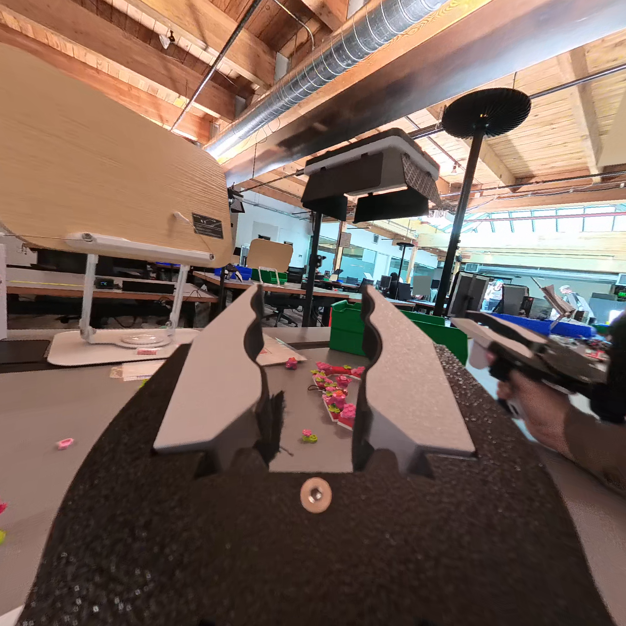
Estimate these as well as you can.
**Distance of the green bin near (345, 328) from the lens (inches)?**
23.2 inches.

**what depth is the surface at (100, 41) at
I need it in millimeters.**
3082 millimeters.

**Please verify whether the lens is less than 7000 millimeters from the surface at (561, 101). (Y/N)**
Y.

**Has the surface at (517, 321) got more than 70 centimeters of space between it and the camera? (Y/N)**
Y.

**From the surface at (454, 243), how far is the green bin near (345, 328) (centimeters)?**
126.3 centimeters.

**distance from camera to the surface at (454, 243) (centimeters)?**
151.4 centimeters.

